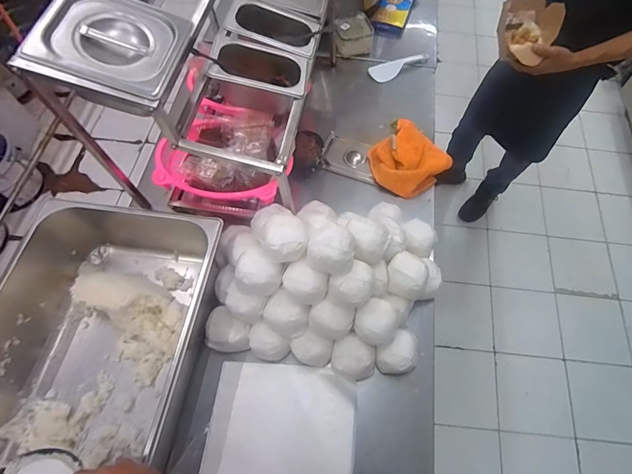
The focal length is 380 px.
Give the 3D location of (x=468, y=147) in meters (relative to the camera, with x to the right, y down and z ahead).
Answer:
(0.684, -0.399, 1.613)

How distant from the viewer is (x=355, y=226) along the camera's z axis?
706mm

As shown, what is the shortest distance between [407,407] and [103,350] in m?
0.591

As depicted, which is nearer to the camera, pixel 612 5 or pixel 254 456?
pixel 254 456

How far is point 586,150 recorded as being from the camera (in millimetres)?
1983

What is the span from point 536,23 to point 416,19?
0.478 metres

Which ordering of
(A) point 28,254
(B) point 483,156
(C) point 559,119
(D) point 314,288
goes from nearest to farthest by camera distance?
(D) point 314,288 → (A) point 28,254 → (C) point 559,119 → (B) point 483,156

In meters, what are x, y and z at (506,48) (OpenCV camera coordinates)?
(0.457, -0.450, 0.856)

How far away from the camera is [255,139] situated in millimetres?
855

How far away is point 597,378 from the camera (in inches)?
56.53

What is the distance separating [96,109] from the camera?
88.58 inches

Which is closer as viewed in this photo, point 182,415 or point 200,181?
point 182,415

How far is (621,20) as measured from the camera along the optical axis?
2.808 ft

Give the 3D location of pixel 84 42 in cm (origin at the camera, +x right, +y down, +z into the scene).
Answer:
(-32.7, -28.1, 60.5)

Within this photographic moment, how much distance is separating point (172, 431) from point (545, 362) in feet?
4.909

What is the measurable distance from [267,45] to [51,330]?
2.259ft

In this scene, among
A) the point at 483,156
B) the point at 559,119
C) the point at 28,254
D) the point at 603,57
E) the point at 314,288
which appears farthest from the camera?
the point at 483,156

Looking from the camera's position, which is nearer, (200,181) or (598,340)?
(200,181)

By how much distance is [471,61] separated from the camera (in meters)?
2.341

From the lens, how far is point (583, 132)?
6.674 ft

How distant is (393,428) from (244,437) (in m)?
0.267

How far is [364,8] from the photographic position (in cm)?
116.8

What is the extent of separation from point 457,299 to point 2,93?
2.343m
